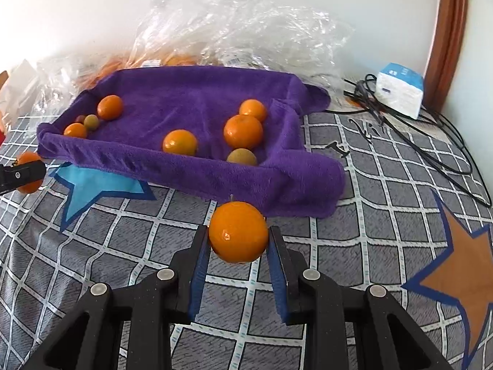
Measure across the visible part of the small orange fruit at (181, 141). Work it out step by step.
Actual size ≈ 3.4 cm
Edge pixels: (163, 139), (197, 144)
Size in the image = √((197 - 163)² + (144 - 139)²) = 34 px
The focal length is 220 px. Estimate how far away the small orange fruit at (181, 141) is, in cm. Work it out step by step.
Depth = focal length × actual size / size in the image = 220 × 3.4 / 34 = 22.0 cm
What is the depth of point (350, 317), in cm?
6.1
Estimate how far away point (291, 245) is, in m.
0.159
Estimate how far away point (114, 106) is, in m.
0.276
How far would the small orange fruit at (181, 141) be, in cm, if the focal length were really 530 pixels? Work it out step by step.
Depth = focal length × actual size / size in the image = 530 × 3.4 / 34 = 53.0 cm
